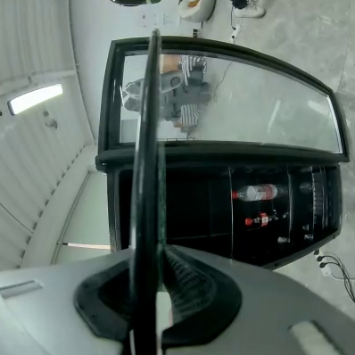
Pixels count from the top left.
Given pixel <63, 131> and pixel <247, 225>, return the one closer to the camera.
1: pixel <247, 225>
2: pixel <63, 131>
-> 1
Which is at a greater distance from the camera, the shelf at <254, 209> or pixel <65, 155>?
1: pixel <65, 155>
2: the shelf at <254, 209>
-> 1
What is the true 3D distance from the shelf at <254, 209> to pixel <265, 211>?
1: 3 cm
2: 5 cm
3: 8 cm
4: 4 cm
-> 2
